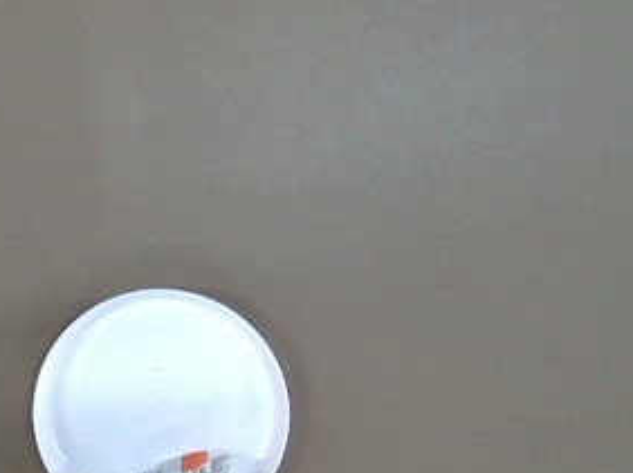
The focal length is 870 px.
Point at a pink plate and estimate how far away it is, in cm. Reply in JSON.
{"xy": [142, 364], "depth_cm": 63.3}
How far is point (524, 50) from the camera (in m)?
0.60
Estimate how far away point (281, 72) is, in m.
0.61
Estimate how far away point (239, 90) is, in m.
0.61
